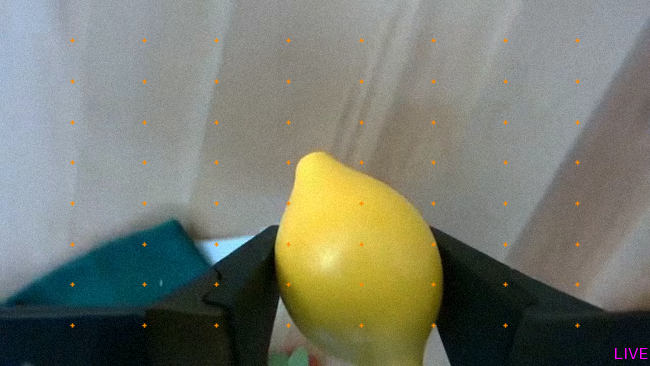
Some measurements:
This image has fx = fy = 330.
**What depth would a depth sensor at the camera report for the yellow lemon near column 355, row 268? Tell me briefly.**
2.9 inches.

